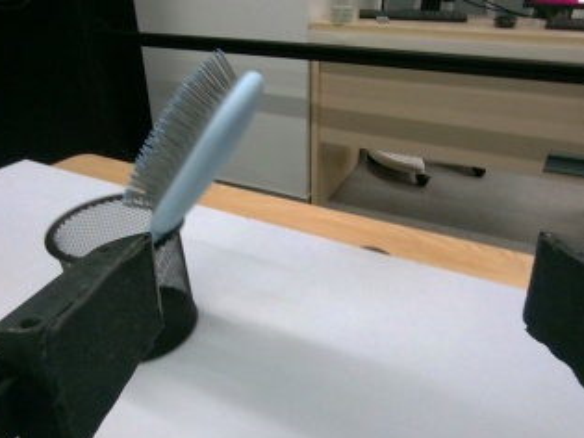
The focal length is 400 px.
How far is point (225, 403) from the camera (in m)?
0.267
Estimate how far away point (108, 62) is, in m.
1.412
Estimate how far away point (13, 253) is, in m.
0.410
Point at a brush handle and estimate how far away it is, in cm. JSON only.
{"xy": [221, 134], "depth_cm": 21.0}
